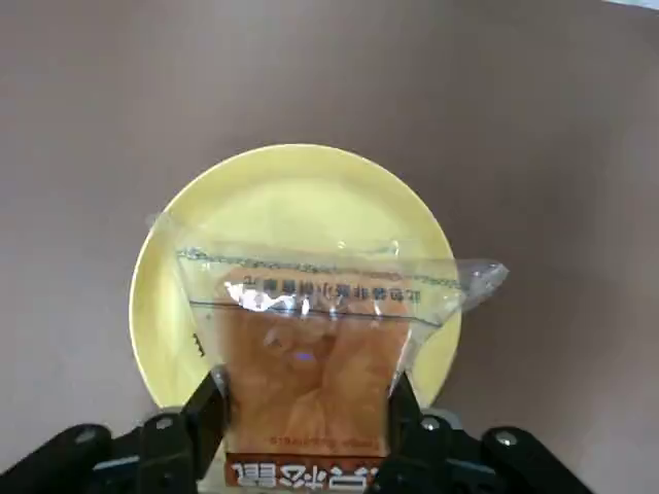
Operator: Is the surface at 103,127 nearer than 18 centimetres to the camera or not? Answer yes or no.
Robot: No.
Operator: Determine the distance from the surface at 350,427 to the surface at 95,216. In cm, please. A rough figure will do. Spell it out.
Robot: Nineteen centimetres.
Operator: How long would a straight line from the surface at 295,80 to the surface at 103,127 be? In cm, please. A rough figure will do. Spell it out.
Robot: Twelve centimetres.
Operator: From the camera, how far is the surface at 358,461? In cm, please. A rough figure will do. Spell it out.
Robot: Thirteen centimetres.
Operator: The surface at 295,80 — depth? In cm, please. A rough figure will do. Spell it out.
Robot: Twenty-four centimetres.
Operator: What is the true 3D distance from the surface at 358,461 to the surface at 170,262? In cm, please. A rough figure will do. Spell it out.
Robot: Fifteen centimetres.
